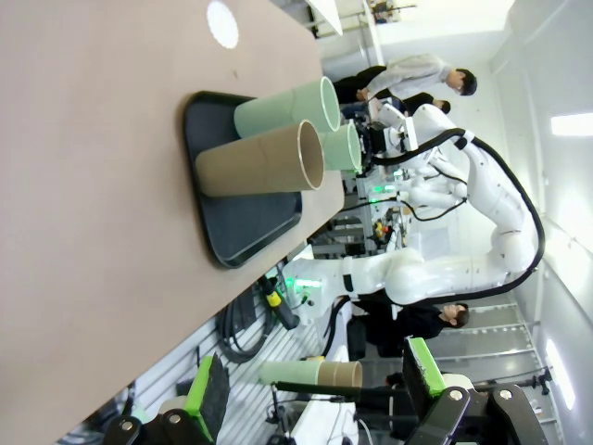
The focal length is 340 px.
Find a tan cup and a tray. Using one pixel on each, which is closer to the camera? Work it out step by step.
Tan cup: at (281, 159), depth ≈ 37.4 cm
Tray: at (239, 224), depth ≈ 52.8 cm
Compare the depths: 37.4 < 52.8
Answer: tan cup
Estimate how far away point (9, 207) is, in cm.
20.5
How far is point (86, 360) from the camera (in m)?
0.26
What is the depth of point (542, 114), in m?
2.96
